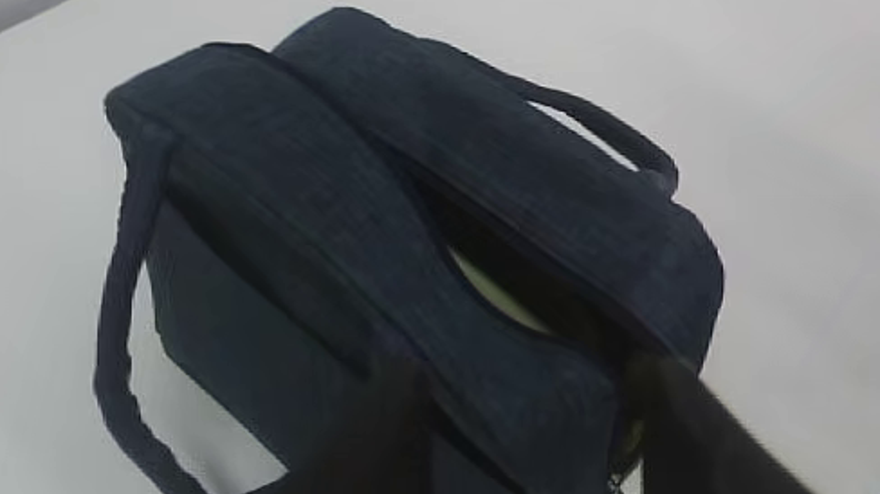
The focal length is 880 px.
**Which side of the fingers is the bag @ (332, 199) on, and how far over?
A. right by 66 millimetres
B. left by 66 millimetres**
B

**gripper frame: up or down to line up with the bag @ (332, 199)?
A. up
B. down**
B

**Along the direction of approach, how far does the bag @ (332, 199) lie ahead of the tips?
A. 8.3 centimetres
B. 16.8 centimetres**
B

